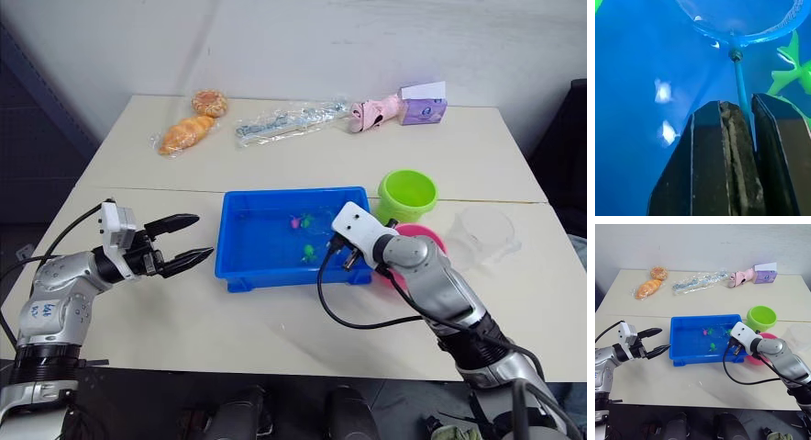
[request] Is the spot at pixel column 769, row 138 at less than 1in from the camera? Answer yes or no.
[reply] no
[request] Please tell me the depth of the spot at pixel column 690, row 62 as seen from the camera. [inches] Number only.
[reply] 6.1
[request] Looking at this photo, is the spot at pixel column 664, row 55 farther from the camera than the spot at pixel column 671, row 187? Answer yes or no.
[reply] yes
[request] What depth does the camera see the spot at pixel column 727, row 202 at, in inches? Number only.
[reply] 2.3
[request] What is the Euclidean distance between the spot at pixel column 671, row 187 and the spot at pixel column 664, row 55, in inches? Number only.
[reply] 3.8
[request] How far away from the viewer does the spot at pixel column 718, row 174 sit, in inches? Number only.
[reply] 2.5
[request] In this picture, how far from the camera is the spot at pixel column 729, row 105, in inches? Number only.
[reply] 3.4
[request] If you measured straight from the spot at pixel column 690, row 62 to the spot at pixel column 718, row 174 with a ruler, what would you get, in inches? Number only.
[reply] 3.8
